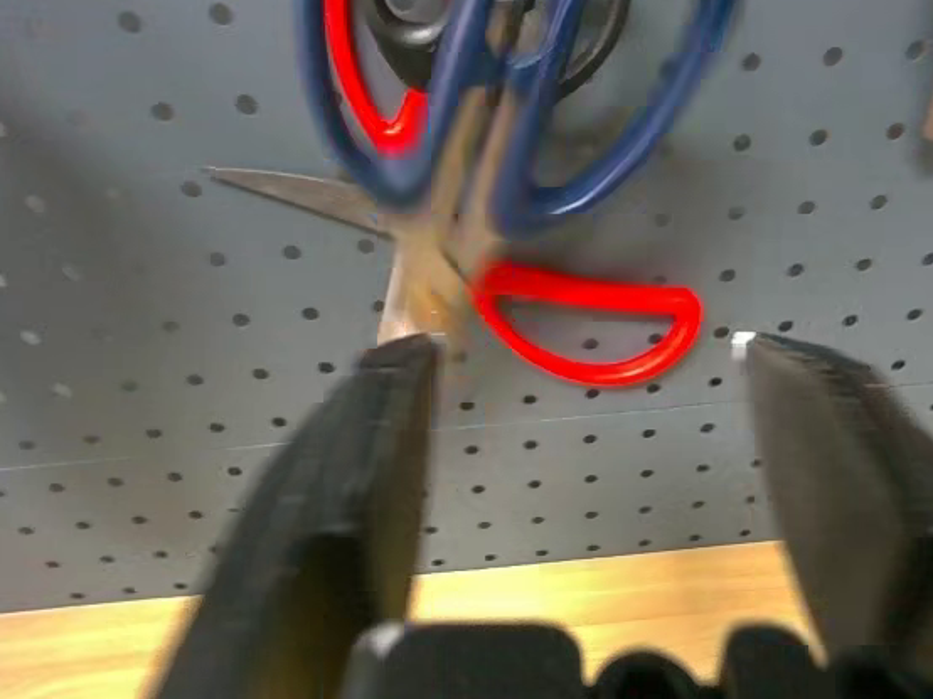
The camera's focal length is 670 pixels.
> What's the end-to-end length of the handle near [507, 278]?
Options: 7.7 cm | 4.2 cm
7.7 cm
